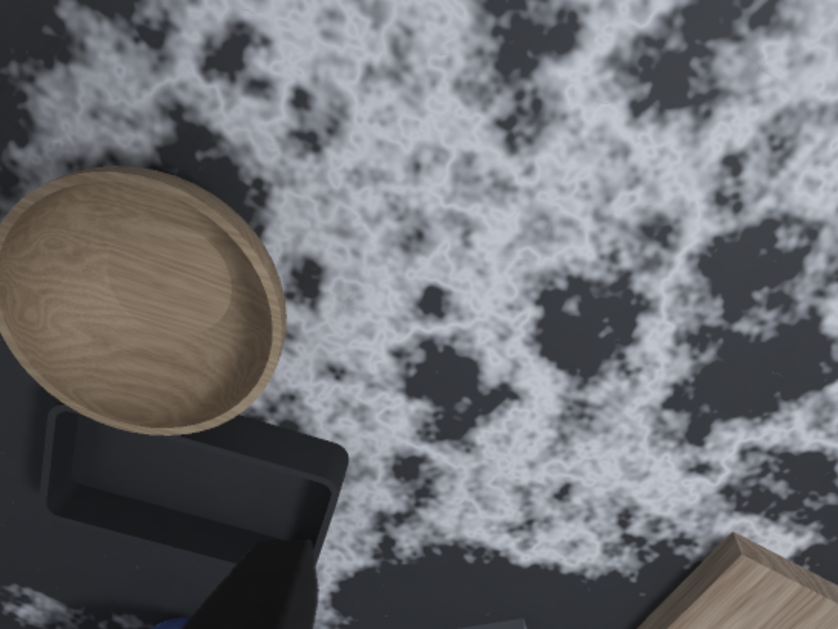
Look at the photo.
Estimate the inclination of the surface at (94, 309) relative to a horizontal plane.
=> 29°
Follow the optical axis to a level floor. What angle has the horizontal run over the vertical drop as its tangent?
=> 27°
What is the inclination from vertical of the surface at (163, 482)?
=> 90°
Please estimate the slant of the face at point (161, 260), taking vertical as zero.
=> 90°
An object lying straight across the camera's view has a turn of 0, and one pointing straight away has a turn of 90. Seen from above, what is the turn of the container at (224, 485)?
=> 17°
